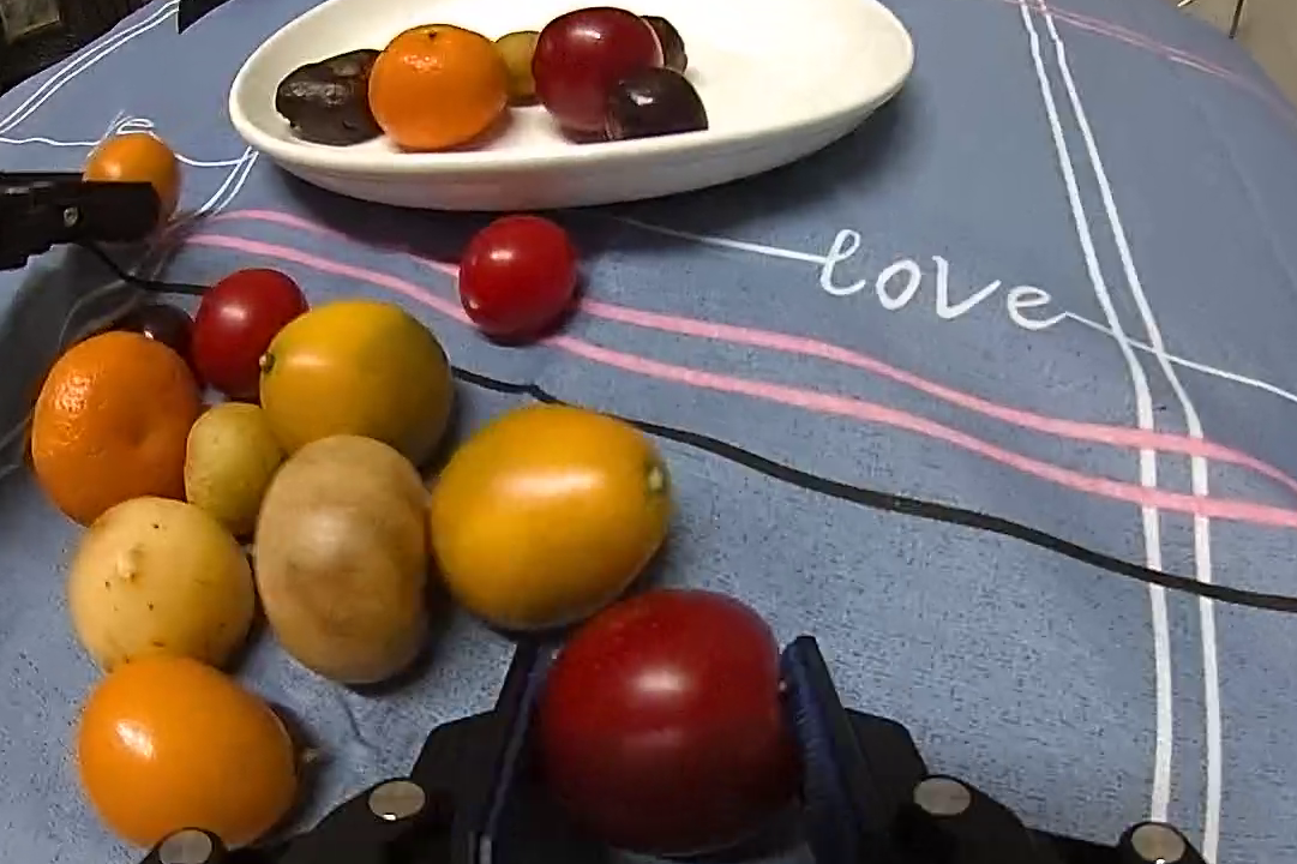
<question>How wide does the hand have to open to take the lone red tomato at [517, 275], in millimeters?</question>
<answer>About 30 millimeters.</answer>
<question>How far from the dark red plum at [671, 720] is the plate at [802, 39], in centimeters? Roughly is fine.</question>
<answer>About 28 centimeters.</answer>
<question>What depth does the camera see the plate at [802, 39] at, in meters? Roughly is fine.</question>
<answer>About 0.27 meters.</answer>
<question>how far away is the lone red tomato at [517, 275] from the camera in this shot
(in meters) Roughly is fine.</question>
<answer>About 0.16 meters.</answer>
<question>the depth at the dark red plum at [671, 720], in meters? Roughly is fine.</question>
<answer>About 0.09 meters.</answer>
